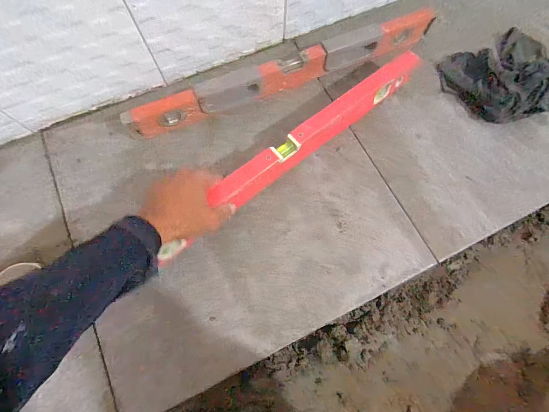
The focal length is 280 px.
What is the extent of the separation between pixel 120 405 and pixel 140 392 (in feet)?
0.091

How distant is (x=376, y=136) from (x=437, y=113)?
0.131 metres

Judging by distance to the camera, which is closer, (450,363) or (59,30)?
(59,30)

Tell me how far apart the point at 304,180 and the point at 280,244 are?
117 millimetres

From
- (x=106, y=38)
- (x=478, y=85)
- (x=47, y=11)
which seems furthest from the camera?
(x=478, y=85)

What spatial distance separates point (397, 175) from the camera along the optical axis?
0.483m

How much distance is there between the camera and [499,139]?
1.640 feet

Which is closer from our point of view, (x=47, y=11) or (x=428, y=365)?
(x=47, y=11)

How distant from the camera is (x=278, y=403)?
431 mm

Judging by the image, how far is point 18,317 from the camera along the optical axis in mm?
229

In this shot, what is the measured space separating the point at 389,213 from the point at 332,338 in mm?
218

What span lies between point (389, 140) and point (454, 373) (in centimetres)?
39.5

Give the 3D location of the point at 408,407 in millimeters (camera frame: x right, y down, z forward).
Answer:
(210, 317, 440)

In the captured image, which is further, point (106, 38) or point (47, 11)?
point (106, 38)

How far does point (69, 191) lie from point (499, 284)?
74.4 centimetres

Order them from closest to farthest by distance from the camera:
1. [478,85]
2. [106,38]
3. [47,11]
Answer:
[47,11] → [106,38] → [478,85]

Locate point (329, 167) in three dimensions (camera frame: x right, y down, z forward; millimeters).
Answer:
(95, -67, 484)

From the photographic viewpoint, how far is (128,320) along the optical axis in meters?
0.405

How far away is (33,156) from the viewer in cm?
49.5

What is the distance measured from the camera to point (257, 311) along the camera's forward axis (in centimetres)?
42.2

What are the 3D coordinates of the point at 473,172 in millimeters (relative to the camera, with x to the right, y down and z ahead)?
(346, -58, 486)

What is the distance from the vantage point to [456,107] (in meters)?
0.534

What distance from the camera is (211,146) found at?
0.497m
